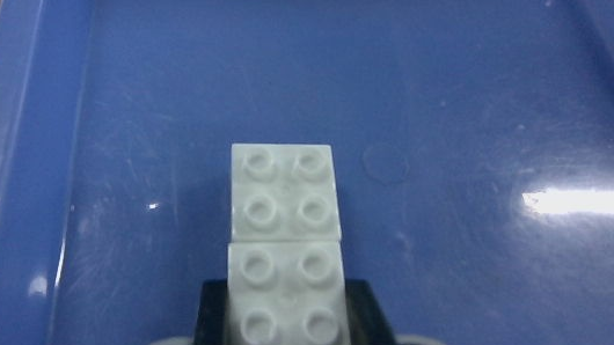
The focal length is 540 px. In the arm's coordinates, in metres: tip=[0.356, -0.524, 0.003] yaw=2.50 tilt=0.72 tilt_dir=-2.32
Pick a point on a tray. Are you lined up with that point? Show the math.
Tray: pixel (48, 74)
Spot straight below the gripper: (285, 315)
Gap right in the picture ≈ -0.078 m
Gap up in the picture ≈ 0.071 m
Picture right, in the arm's axes = (cos(yaw), sin(yaw)) = (cos(2.50), sin(2.50)) = (-0.801, 0.598)
Picture up, in the arm's axes = (-sin(yaw), cos(yaw)) = (-0.598, -0.801)
Move = gap right · picture right + gap up · picture up = -0.078 · (-0.801, 0.598) + 0.071 · (-0.598, -0.801) = (0.020, -0.104) m
Goal = tip + move = (0.356, -0.524) + (0.020, -0.104) = (0.376, -0.628) m
Distance to move = √(0.020² + (-0.104)²) = 0.106 m
Lined up (within 0.02 m)? 0.106 ≥ 0.02, so no
